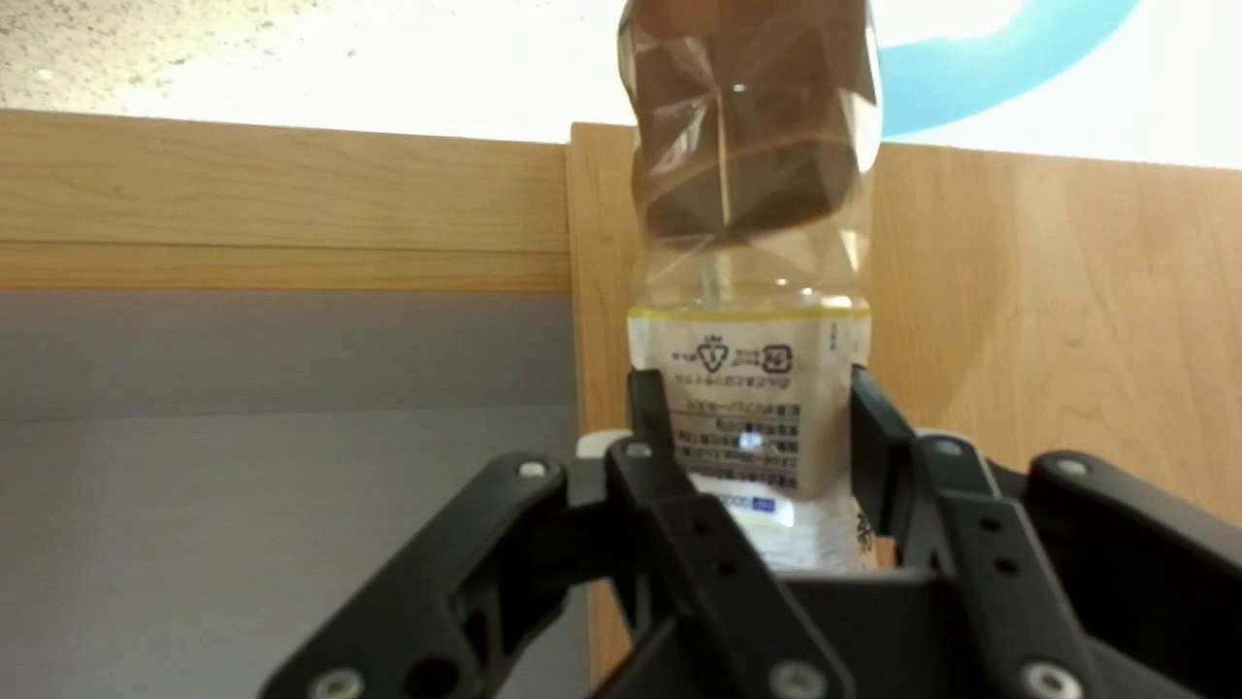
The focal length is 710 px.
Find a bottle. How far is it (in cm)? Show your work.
Pixel: (748, 71)
Opposite edges: (637, 284), (864, 284)
Apparent size = 864 − 637 = 227 px
Actual size ≈ 5.3 cm
Distance = focal length × actual size ÷ apparent size = 710 × 5.3 ÷ 227 = 16.6 cm
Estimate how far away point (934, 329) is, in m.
0.301
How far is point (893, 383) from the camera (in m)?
0.291
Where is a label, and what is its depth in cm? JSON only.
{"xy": [752, 367], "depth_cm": 16.0}
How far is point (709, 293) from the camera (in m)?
0.168
